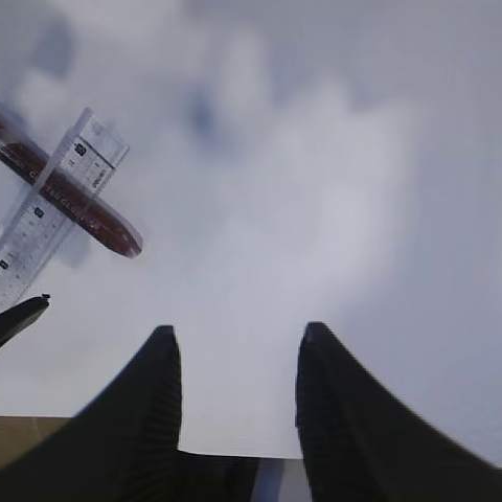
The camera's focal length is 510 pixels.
Move the jaws to point at the ruler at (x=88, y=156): how far each way?
Answer: left 2.7 inches; up 0.1 inches
lateral delta fingertips to the red pen
Answer: left 2.7 inches
Tell me how much farther the gripper must advance to line up with the red pen.
Answer: 6.0 inches
Along the gripper's forward direction, how far do the fingertips have left to the ruler?
Answer: 5.7 inches
